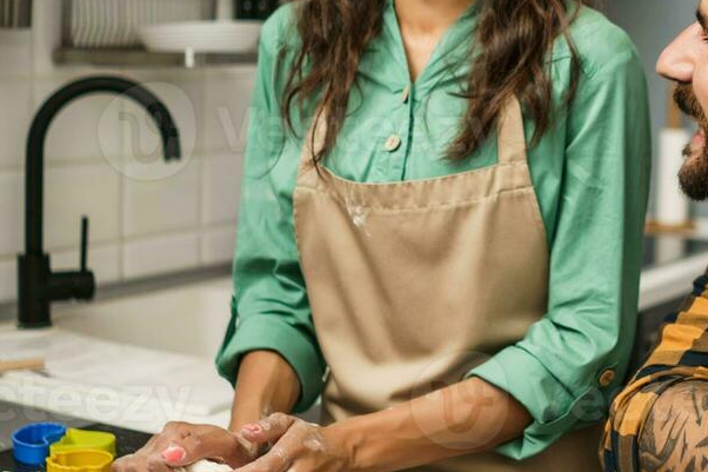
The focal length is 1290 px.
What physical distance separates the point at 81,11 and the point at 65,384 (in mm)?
702

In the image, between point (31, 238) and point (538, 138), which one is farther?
point (31, 238)

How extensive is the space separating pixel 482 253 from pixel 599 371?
177 millimetres

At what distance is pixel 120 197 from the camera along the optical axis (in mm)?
2249

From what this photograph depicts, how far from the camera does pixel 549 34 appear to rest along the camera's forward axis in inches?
55.4

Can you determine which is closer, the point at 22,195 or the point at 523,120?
the point at 523,120

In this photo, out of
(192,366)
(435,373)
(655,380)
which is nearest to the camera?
(655,380)

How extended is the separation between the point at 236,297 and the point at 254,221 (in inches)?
3.6

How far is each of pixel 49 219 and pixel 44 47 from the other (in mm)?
270

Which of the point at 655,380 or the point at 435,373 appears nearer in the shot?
the point at 655,380

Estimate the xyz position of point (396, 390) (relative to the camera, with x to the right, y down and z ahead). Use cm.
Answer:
(5, 17, 143)

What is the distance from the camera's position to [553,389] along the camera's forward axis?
1318mm

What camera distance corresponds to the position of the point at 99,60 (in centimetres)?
211

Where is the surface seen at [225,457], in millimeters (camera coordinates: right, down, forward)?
(-112, 196, 1192)

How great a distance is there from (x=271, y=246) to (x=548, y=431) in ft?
1.30

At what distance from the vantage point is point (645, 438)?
1117 millimetres

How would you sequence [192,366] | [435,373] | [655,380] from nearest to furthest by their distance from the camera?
[655,380]
[435,373]
[192,366]

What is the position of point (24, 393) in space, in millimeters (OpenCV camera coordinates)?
(-391, 187, 1637)

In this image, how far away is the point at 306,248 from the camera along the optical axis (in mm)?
1490

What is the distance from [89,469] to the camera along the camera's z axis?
1.26 m

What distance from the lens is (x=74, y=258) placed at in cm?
217

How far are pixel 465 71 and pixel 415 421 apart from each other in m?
0.40

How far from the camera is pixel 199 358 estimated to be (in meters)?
2.10
